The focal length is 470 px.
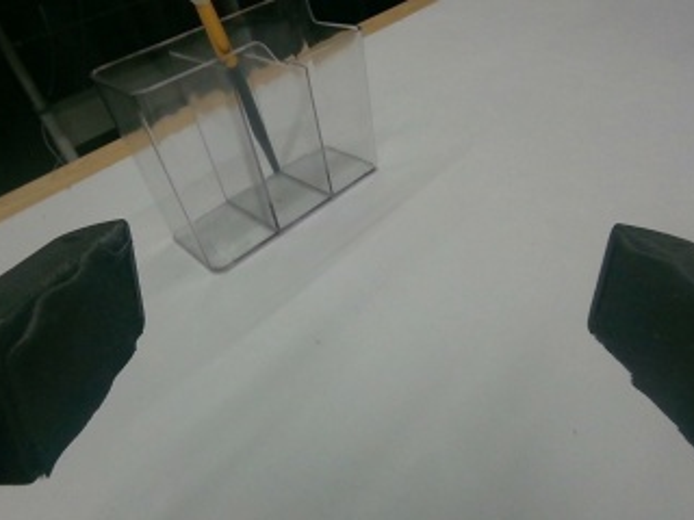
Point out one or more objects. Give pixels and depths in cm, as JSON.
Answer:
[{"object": "pencil", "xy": [241, 83], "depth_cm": 21.1}, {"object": "organiser", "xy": [246, 139], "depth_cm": 22.5}]

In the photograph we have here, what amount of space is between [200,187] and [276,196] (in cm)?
4.5

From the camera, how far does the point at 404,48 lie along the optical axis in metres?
0.469

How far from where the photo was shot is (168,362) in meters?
0.208

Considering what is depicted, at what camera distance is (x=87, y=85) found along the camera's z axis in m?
1.499

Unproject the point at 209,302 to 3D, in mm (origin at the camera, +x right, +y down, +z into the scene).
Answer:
(-69, 21, 234)

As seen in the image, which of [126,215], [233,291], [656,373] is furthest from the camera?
[126,215]

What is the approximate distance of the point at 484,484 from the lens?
0.150m

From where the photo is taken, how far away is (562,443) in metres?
0.156

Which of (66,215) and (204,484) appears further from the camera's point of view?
(66,215)

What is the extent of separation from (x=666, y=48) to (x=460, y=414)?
1.194 ft

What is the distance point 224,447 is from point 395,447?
0.207ft

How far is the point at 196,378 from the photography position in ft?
0.653

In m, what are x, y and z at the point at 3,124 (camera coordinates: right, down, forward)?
(-1.005, -0.397, 1.333)

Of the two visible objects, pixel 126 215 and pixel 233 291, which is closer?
pixel 233 291

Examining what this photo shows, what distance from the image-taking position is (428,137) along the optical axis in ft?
1.071

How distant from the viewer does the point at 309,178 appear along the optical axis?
0.867 feet

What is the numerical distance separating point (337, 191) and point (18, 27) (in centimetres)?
150.2
